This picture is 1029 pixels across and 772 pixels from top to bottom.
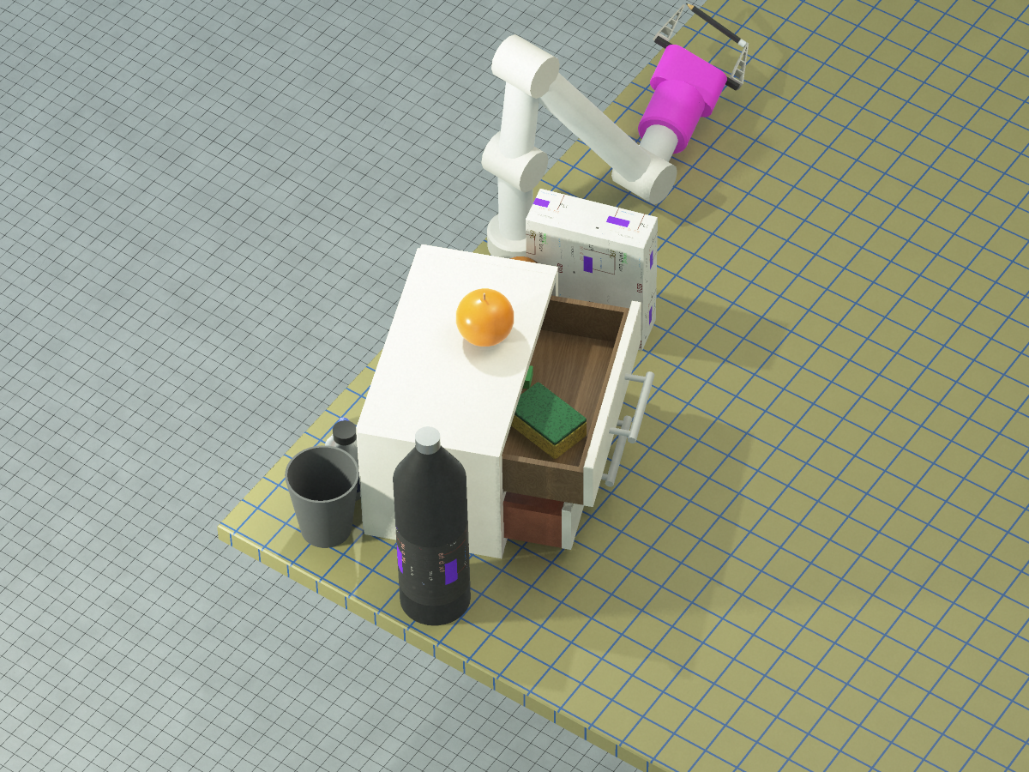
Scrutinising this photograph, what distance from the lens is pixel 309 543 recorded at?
16.353 feet

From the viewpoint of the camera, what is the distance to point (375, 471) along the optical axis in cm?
489.1

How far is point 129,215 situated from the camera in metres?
6.465

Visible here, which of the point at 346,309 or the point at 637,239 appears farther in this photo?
the point at 346,309

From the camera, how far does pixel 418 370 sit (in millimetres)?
4907

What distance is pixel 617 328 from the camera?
502.9 centimetres

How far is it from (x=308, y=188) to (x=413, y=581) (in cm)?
176.4

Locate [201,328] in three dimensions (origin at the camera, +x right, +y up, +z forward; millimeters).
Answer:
(-497, 90, 6303)

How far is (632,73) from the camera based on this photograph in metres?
6.662

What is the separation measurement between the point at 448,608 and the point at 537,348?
37.8cm

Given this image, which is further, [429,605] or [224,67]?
[224,67]

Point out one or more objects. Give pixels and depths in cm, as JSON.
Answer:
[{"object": "pencil", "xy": [717, 25], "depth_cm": 544.8}, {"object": "cup", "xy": [323, 493], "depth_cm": 499.9}]

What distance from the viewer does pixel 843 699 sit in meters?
4.816

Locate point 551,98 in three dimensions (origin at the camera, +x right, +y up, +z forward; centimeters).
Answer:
(4.8, 36.9, 510.2)

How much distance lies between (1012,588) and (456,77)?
6.657 ft

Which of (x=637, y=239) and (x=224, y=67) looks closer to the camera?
(x=637, y=239)

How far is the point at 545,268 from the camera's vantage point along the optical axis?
501.3 cm

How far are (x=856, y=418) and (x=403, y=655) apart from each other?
1042 millimetres
